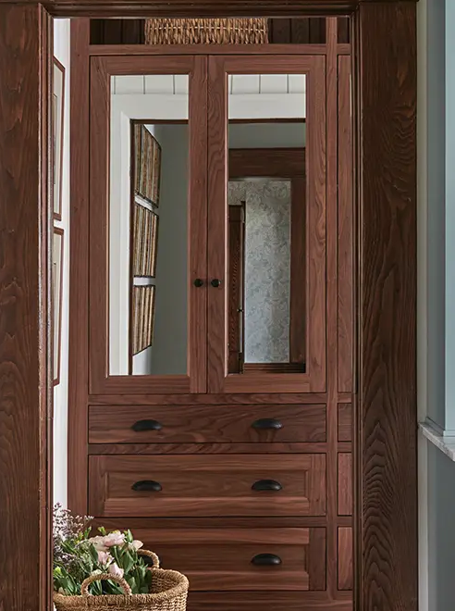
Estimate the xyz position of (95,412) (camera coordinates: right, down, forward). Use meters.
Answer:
(-0.49, 0.40, 4.29)

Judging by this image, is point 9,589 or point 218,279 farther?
point 218,279

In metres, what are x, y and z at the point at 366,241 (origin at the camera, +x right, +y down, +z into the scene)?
(0.37, -0.17, 3.08)

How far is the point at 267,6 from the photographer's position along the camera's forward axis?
3.10 m

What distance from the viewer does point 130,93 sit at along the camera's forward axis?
4301mm

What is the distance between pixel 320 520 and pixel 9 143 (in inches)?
75.8

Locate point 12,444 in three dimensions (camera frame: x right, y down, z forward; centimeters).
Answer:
(-58, 37, 311)

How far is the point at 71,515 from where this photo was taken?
167 inches

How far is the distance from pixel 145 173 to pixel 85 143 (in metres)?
0.25

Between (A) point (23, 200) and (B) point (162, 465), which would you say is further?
(B) point (162, 465)

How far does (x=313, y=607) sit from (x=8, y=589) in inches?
58.8

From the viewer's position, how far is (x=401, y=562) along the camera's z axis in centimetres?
308

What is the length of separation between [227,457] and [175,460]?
193 mm

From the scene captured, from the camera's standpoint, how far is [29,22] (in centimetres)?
311

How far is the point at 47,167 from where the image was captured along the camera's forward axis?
10.4 feet

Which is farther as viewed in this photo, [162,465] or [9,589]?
[162,465]

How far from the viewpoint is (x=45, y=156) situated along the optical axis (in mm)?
3146

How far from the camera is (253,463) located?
427 centimetres

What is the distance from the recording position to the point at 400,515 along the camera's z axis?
121 inches

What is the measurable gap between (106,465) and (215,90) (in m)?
1.45

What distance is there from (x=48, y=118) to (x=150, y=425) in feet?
4.79
